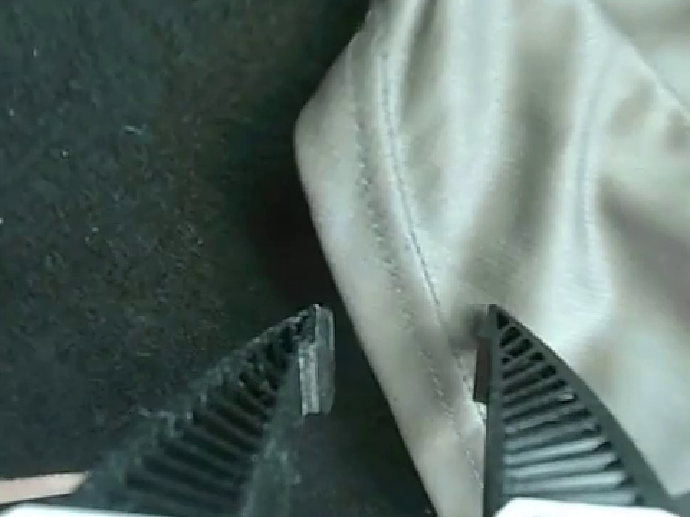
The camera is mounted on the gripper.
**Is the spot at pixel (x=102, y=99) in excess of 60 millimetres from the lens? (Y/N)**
Y

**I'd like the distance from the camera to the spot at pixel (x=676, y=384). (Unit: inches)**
Approximately 6.1 inches

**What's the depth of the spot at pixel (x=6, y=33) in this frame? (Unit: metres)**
Approximately 0.136 metres

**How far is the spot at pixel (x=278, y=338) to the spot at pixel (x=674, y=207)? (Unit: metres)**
Approximately 0.094 metres

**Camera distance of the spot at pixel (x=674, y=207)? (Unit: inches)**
Approximately 5.8 inches

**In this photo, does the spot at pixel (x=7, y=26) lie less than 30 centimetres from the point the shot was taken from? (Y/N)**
Y

